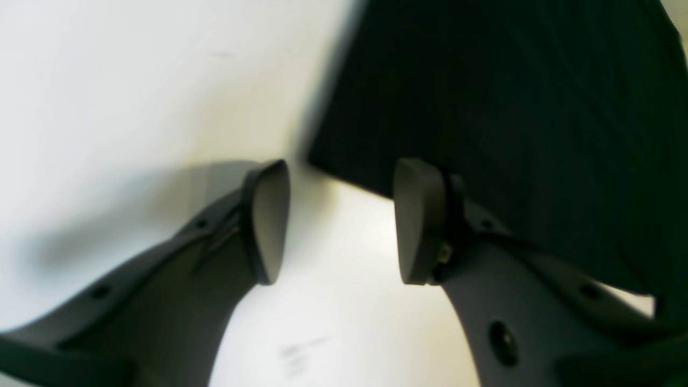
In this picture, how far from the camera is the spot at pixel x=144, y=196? 9.8 cm
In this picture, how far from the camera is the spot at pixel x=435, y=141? 15.9 cm
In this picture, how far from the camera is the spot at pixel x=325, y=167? 12.8 cm
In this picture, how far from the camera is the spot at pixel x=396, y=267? 14.2 cm
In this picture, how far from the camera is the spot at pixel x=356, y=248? 13.3 cm
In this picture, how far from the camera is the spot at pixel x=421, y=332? 14.7 cm
